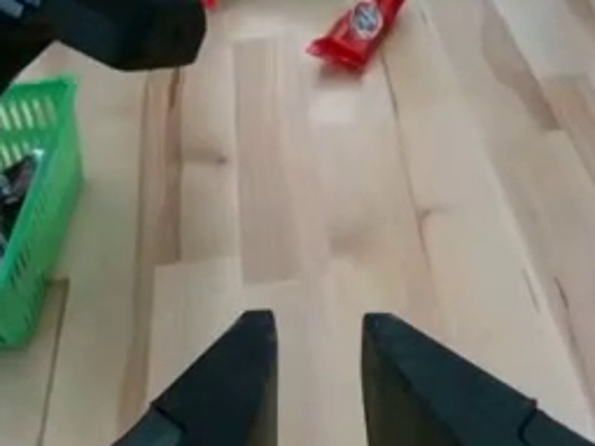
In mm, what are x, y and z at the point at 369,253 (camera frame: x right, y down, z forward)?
(34, 14, 366)

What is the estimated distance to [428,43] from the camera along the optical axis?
19.21 inches

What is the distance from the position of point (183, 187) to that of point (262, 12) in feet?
0.604

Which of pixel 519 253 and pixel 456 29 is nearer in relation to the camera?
pixel 519 253

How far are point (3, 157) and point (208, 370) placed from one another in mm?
382

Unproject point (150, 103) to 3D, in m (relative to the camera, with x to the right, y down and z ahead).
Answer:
(-0.094, -0.075, 0.473)

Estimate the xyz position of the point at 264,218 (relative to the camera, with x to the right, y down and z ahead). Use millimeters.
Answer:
(-17, -3, 391)

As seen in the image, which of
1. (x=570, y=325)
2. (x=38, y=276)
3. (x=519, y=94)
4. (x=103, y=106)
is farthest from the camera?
(x=103, y=106)

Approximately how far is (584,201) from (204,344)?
196mm

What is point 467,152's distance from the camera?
1.343 feet

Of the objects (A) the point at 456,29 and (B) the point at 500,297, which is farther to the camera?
(A) the point at 456,29

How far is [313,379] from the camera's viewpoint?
320mm

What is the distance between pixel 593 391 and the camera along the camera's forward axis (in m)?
0.303

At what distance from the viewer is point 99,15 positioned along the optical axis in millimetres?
251

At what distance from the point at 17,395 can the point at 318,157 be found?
0.199 metres

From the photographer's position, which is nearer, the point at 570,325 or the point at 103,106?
the point at 570,325

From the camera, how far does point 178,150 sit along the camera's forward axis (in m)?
0.437

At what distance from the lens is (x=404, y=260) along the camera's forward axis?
1.186 ft

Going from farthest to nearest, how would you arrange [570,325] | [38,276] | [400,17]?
[400,17] → [38,276] → [570,325]

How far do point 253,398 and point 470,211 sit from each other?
0.316 m

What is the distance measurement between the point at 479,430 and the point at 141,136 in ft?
1.316

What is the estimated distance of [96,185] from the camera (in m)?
0.423

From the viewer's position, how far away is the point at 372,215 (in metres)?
0.384
